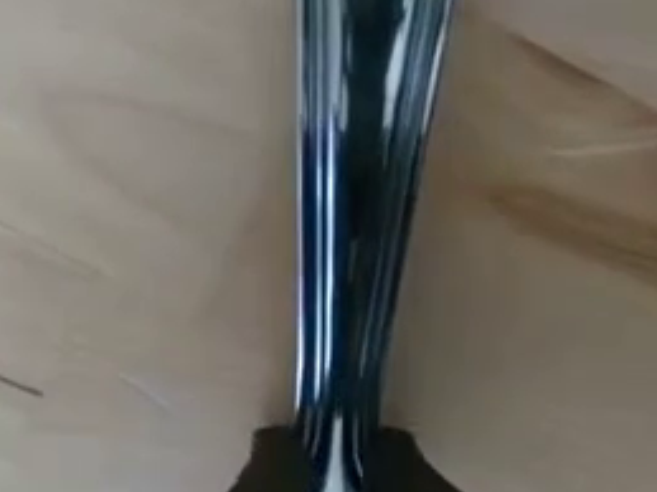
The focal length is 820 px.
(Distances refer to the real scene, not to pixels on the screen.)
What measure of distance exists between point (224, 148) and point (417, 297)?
0.028m

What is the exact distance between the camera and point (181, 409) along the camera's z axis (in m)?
0.099

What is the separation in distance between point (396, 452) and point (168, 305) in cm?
3.1

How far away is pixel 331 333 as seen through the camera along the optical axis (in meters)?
0.096

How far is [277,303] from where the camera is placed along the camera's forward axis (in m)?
0.095

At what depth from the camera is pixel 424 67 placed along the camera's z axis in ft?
0.286

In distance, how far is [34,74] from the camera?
88 mm

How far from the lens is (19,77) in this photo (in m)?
0.088

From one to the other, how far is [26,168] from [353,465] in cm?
5.1

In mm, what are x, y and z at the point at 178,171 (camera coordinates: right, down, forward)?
(-17, -8, 91)

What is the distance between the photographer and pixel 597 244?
9.4 centimetres

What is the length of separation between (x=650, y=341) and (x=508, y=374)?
0.054 ft

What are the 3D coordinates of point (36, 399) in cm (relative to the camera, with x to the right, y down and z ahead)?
(-3.6, 1.9, 9.9)

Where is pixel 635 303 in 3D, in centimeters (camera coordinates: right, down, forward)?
(3.5, 0.7, 9.6)

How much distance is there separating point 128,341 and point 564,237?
0.051 meters

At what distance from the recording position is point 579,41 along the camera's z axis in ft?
0.290

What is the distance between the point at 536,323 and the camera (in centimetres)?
9.7

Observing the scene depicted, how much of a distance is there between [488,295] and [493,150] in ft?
0.054
